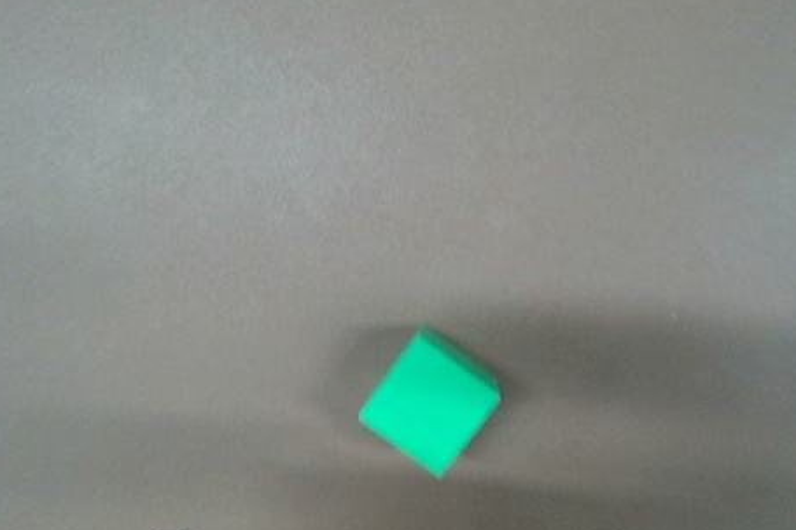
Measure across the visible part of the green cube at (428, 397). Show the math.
Actual size: about 3.7 cm
Endpoints: (389, 369), (478, 433)
Size in pixels = sqrt((478 - 389)^2 + (433 - 369)^2) = 110 px
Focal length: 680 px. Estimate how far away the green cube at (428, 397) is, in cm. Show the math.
Depth = focal length * actual size / size in pixels = 680 * 3.7 / 110 = 22.9 cm
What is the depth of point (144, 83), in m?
0.25
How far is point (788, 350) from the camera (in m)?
0.25
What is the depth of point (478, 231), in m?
0.25
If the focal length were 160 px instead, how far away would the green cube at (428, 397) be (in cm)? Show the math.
Depth = focal length * actual size / size in pixels = 160 * 3.7 / 110 = 5.4 cm
